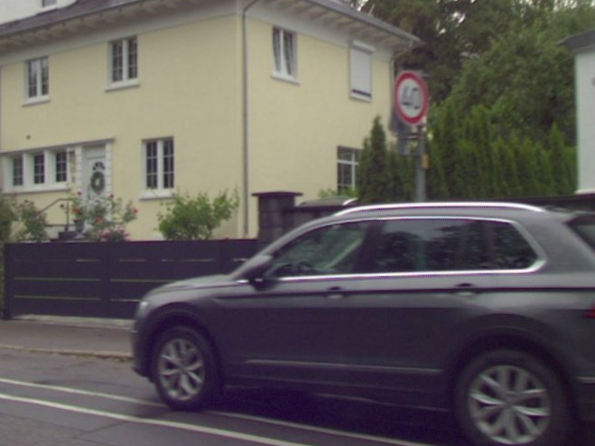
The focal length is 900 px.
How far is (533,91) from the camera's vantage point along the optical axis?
25.4 metres

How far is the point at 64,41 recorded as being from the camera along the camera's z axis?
25523 mm

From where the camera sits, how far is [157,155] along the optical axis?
23526mm

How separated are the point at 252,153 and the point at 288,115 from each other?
1.98m

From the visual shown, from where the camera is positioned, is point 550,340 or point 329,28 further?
point 329,28

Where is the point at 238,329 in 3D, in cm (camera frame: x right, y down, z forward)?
(-47, 81, 706)

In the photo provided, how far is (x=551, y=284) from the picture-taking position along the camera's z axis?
6024 mm

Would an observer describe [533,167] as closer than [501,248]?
No

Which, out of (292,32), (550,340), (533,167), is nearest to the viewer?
(550,340)

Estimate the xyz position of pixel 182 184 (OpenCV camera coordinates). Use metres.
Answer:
(-2.97, -0.95, 22.95)

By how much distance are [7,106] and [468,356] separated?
76.8ft

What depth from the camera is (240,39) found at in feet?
73.2

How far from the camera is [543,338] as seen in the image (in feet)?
19.6

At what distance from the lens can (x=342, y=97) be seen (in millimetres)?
26294

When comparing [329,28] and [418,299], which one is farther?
[329,28]

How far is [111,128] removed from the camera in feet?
80.1

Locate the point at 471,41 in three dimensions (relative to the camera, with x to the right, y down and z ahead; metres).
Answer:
(11.39, -11.79, 61.98)

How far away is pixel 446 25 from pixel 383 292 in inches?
2337

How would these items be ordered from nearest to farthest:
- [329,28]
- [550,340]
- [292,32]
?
[550,340], [292,32], [329,28]

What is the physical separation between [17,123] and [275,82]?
28.1 feet

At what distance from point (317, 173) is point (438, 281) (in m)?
18.8

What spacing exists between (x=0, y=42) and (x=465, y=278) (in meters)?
23.3

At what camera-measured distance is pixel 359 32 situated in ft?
87.2
